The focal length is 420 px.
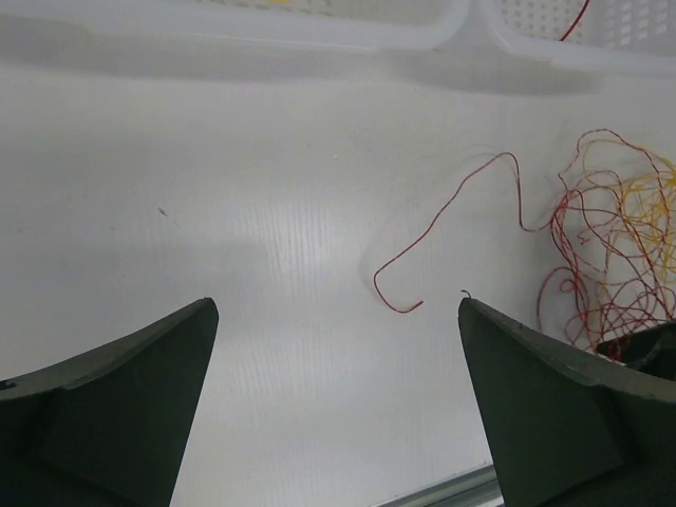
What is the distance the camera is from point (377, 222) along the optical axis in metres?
0.348

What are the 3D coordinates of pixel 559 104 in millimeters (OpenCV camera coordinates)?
(236, -162, 407)

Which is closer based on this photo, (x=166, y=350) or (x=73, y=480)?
(x=73, y=480)

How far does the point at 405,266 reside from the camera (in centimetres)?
36.1

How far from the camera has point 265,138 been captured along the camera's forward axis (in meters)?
0.310

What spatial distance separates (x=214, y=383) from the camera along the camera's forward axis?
313mm

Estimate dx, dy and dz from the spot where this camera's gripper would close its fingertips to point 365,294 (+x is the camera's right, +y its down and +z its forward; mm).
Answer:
(34, 8, 200)

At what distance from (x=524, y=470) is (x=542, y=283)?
371mm

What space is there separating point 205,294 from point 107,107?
141 mm

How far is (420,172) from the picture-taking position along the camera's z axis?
35.8 centimetres

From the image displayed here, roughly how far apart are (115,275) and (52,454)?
23.9cm

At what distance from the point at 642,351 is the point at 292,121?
390 millimetres

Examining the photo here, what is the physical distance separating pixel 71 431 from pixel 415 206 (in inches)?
12.66

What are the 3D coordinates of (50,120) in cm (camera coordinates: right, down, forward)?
(-17.5, -9.1, 26.3)

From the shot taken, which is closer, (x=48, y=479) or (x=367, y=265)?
(x=48, y=479)

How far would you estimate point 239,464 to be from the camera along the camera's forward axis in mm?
325

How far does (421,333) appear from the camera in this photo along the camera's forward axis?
1.225 ft

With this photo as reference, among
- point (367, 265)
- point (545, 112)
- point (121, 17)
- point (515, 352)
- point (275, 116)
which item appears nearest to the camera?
point (515, 352)

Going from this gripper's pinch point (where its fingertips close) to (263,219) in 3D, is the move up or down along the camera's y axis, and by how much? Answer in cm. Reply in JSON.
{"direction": "up", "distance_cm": 5.1}

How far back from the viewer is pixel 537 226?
411 millimetres

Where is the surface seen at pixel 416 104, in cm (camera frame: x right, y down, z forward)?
(7.7, -13.7, 35.1)

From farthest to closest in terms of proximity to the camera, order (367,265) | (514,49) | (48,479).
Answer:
(367,265)
(514,49)
(48,479)

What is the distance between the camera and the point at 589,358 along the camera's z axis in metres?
0.087

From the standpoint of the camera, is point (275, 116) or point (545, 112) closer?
point (275, 116)

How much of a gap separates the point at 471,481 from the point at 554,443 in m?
0.392

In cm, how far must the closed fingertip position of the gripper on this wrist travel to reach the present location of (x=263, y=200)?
18.2

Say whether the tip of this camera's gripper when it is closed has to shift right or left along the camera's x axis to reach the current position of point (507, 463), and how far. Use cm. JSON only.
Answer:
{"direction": "right", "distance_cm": 4.9}
